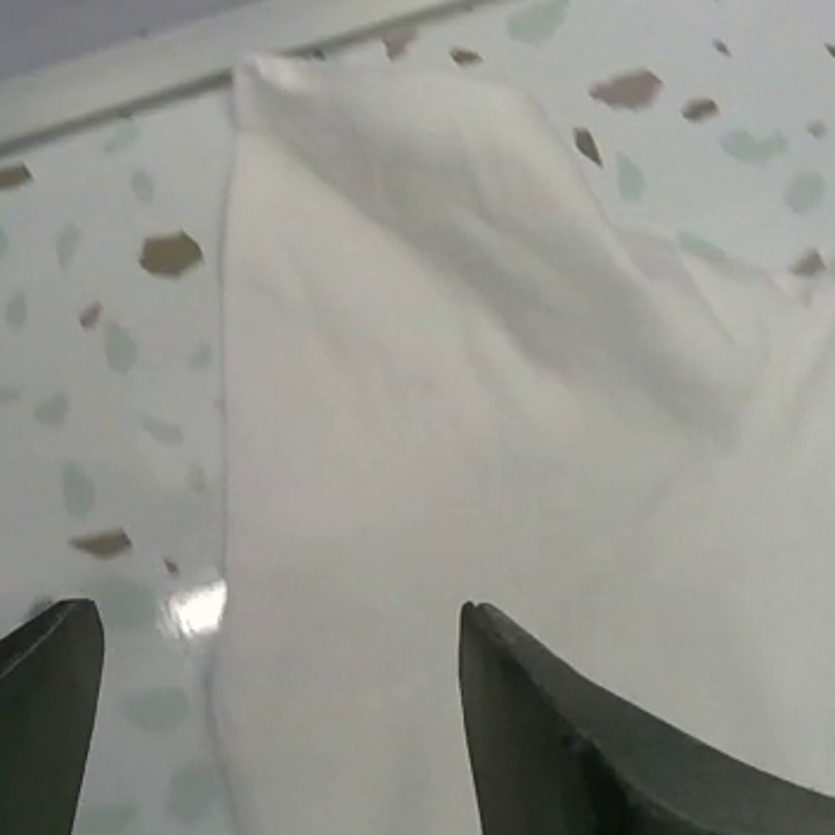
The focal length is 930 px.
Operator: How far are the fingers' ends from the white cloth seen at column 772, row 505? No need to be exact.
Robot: Around 0.18 m to the white cloth seen at column 772, row 505.
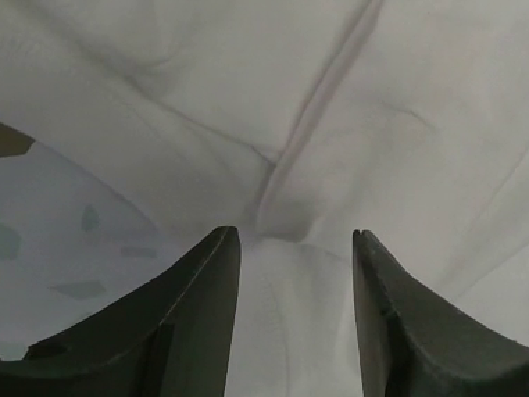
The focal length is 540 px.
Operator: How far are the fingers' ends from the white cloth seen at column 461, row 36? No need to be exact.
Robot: Around 0.08 m to the white cloth seen at column 461, row 36.
